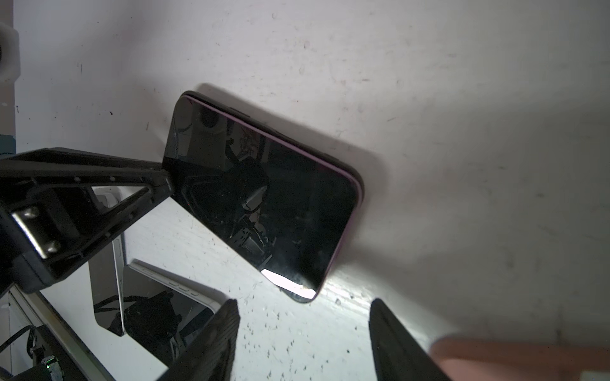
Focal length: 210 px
**Question:** How do the spot at (209, 123) and the spot at (329, 230) compare, which is closer to the camera?
**Answer:** the spot at (329, 230)

**Question:** How do the spot at (260, 180) and the spot at (84, 76) compare, which is closer to the camera?
**Answer:** the spot at (260, 180)

**Question:** How do the spot at (352, 248) and the spot at (237, 287) compare, which is closer to the camera?
**Answer:** the spot at (352, 248)

**Question:** 8 centimetres — is the spot at (188, 269) closer than that to the camera?
**Answer:** nope

**Question:** Length of the straight line joining the spot at (209, 123) and the spot at (260, 180)?
**Answer:** 5.3 centimetres

**Question:** What's the length of the vector from the spot at (237, 287) to the spot at (352, 248)?
**Answer:** 9.5 centimetres

